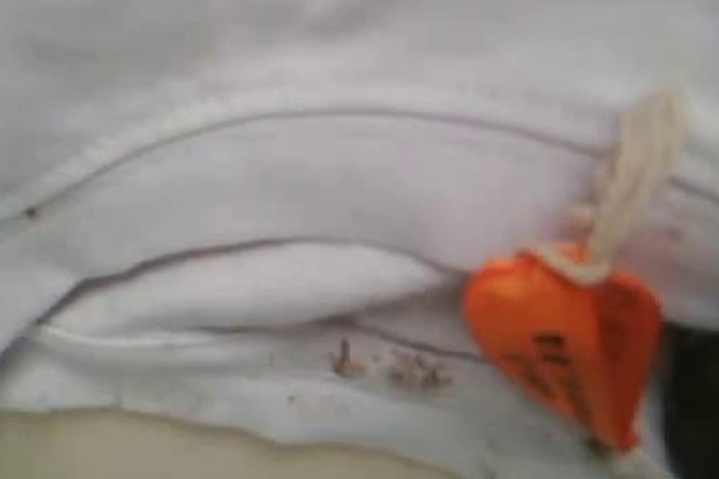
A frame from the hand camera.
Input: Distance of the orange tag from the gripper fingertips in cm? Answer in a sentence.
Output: It's 3.3 centimetres.
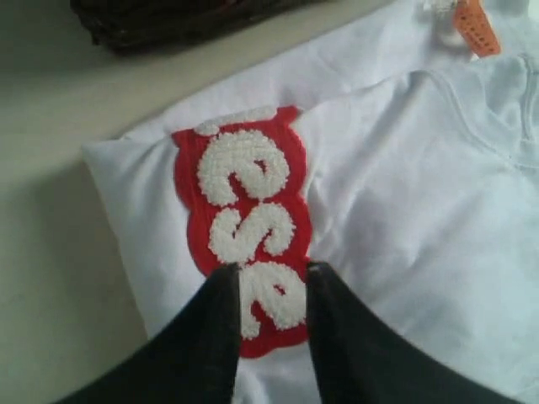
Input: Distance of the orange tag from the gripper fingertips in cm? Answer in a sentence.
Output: It's 27.6 centimetres.
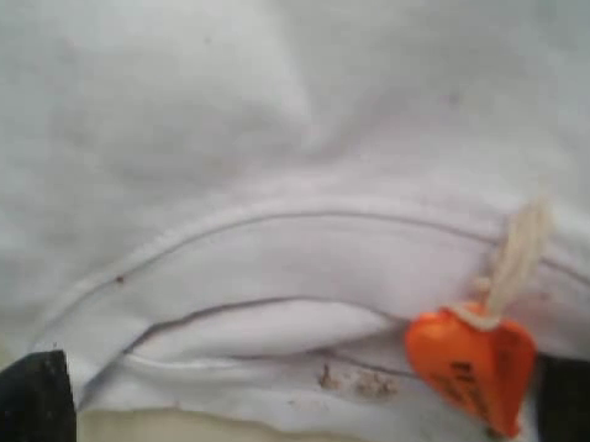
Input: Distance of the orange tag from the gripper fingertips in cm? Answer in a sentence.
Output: It's 3.5 centimetres.
